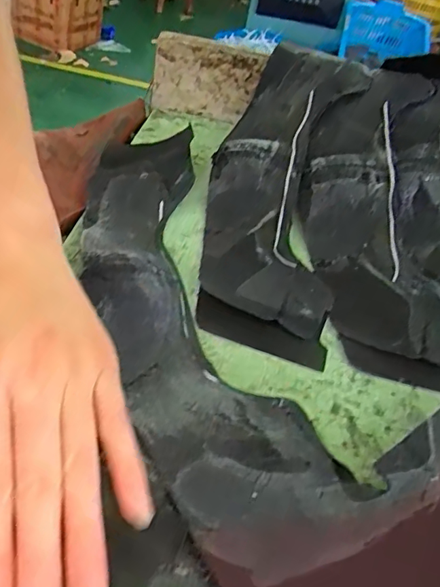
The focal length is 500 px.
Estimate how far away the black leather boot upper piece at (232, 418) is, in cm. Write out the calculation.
Edge pixels: (113, 143), (313, 516)
Real size ≈ 27.1 cm
Apparent size = √((313 - 113)² + (516 - 143)²) = 423 px
Depth = focal length × real size / apparent size = 500 × 27.1 / 423 = 32.0 cm
